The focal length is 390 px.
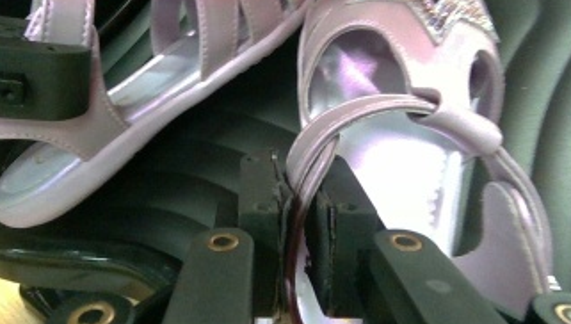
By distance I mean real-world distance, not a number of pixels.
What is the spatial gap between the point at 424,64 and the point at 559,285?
0.089 m

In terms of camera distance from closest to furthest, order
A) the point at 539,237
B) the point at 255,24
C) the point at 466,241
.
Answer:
1. the point at 539,237
2. the point at 466,241
3. the point at 255,24

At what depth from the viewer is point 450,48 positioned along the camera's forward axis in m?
0.093

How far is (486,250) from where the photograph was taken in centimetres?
9.1

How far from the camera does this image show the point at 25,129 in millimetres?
121

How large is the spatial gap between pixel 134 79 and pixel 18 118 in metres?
0.061

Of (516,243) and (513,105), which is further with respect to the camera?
(513,105)

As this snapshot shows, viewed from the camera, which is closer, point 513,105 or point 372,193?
point 372,193

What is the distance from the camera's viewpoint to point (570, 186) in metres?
0.142

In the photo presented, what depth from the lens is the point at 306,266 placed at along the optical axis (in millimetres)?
88

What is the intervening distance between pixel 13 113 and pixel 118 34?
135mm

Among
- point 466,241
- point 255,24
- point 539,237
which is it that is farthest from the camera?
point 255,24

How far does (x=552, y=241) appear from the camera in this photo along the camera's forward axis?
0.134 metres

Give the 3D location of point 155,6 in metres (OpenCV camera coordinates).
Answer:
(-0.060, -0.072, 0.174)

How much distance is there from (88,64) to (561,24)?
19.2cm

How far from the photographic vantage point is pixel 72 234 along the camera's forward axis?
152 millimetres

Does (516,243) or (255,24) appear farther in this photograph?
(255,24)

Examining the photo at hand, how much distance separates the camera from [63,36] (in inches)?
4.56

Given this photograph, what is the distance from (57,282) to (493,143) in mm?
162

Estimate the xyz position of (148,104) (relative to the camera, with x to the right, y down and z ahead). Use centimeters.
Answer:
(-5.6, -2.3, 15.3)

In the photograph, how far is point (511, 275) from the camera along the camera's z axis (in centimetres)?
8.6

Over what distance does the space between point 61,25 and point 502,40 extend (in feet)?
0.576

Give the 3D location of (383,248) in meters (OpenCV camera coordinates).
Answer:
(0.017, 0.015, 0.068)
